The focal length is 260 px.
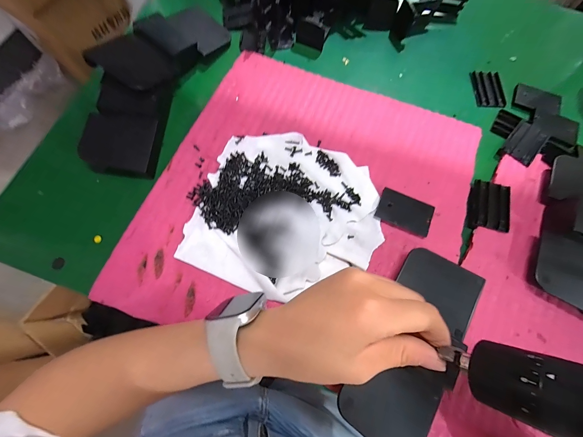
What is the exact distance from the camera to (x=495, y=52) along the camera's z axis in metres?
0.365

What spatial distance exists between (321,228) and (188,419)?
1.186 feet

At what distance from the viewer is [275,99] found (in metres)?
0.322

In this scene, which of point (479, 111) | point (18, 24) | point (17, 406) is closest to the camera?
point (17, 406)

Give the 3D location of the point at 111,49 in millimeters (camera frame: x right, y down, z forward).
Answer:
(-196, -184, 288)

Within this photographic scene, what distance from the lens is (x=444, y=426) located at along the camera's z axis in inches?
8.64

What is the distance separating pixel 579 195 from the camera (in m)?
0.266

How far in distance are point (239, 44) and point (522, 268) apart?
1.380 ft

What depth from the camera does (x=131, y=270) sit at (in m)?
0.255

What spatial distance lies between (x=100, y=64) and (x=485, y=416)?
19.80 inches

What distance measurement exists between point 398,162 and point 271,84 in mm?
181

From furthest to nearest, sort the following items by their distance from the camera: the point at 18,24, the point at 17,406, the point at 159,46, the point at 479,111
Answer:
the point at 18,24, the point at 479,111, the point at 159,46, the point at 17,406

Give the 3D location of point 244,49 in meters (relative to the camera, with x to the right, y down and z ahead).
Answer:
(-0.062, -0.223, 0.348)

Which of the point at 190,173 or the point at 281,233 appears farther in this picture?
the point at 190,173

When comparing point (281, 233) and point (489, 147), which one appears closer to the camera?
point (281, 233)

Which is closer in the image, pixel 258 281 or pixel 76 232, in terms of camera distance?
pixel 258 281

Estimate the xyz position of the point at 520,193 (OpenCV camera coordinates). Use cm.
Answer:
(25.1, -2.7, 29.0)

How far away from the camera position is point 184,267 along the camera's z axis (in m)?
0.256

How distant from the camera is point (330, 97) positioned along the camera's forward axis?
0.323 meters

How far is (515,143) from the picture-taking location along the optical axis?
30.8cm

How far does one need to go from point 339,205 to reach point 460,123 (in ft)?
0.611

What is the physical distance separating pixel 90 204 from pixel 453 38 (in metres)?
0.543

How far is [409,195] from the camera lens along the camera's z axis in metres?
0.284
